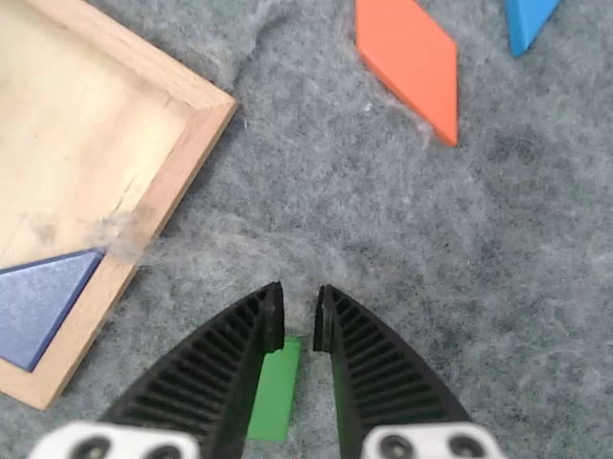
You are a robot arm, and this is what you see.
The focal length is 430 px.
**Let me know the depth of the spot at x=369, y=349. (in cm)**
roughly 10.2 cm

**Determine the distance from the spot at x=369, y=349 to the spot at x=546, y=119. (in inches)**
roughly 4.8 in

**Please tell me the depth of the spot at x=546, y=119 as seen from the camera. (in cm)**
roughly 16.7 cm

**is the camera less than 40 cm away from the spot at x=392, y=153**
yep

